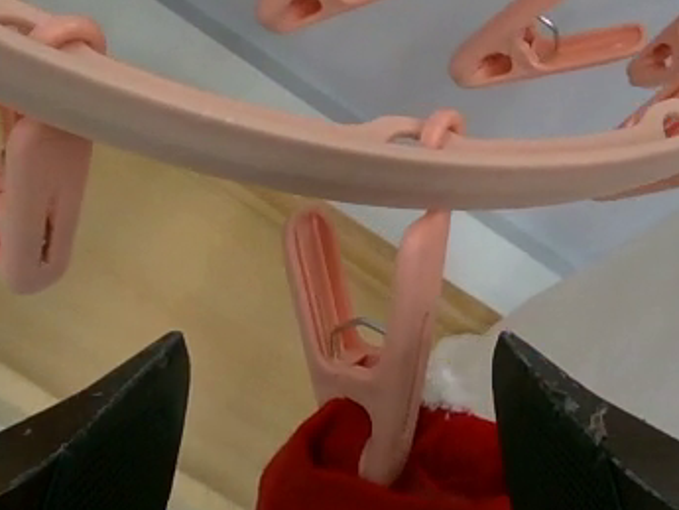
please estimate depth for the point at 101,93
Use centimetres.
10.8
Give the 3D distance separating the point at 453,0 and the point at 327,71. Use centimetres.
14.1
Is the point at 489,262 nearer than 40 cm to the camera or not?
Nope
